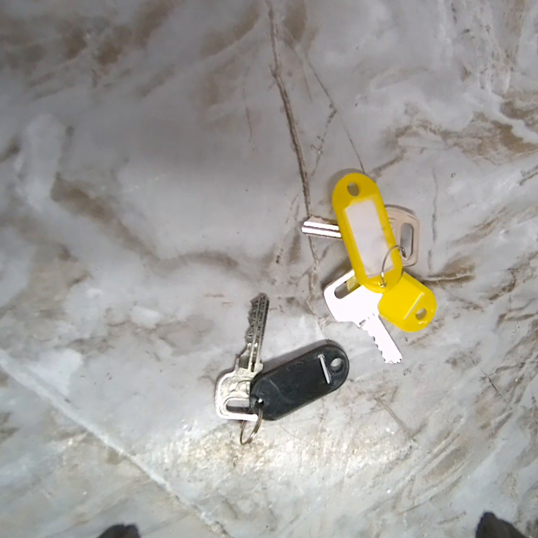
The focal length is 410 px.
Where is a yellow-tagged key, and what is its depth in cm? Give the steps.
Location: (363, 220)
Endpoints: (343, 240), (390, 224)
Span in pixels = √((390 - 343)² + (240 - 224)²) = 50 px
Actual span ≈ 2.2 cm
Depth = focal length × actual span / span in pixels = 410 × 2.2 / 50 = 18.0 cm
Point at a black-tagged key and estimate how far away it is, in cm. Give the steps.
Location: (307, 377)
Endpoints: (251, 404), (346, 357)
Span in pixels = √((346 - 251)² + (404 - 357)²) = 106 px
Actual span ≈ 4.8 cm
Depth = focal length × actual span / span in pixels = 410 × 4.8 / 106 = 18.6 cm
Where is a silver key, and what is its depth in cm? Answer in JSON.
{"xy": [355, 308], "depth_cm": 18.6}
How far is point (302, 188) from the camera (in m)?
0.169
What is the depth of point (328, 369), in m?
0.188
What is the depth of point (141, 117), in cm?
14.8
